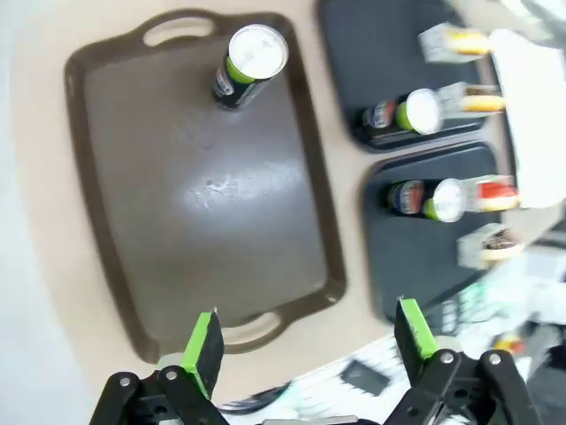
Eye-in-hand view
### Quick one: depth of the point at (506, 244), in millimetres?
451 millimetres

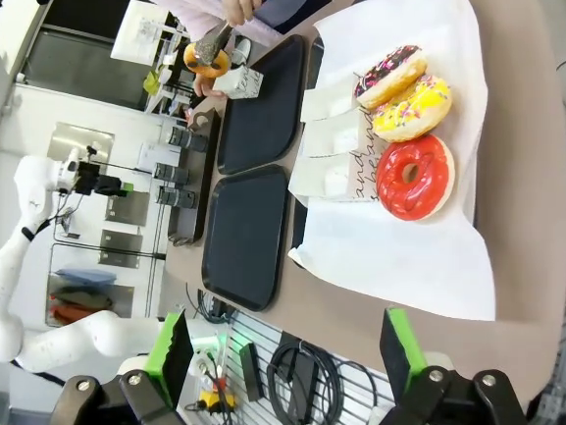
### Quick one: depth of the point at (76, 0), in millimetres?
3363 millimetres

